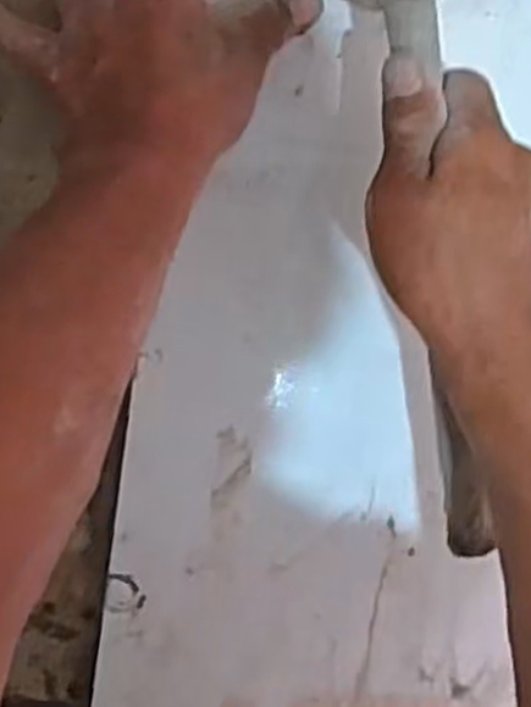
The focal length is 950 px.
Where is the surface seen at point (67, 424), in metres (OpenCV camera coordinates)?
(-0.060, 0.021, 0.301)

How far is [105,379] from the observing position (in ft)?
1.06

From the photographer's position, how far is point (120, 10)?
391mm

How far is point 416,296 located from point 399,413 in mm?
145

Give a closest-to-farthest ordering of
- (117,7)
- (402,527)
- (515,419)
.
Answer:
(515,419) → (117,7) → (402,527)

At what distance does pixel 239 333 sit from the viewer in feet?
1.53

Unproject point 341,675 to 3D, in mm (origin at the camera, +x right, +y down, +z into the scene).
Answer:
(39, 158, 497)

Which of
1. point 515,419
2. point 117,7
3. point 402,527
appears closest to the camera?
point 515,419

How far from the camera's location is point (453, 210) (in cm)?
33.3

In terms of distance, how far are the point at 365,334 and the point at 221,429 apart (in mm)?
84

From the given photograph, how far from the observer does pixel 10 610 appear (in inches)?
11.14

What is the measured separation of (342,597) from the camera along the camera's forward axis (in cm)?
48.9

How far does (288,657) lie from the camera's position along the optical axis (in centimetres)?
49.1

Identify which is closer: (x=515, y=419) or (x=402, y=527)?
(x=515, y=419)

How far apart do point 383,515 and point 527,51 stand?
24.1 centimetres

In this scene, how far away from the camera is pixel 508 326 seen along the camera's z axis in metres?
0.34

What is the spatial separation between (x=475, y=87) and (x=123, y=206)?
0.15m

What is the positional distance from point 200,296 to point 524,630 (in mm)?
211

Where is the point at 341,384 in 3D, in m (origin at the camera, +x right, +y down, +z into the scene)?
(0.038, 0.014, 0.474)

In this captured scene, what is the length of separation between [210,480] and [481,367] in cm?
18.3

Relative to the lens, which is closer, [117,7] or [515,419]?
[515,419]

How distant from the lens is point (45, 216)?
355 mm
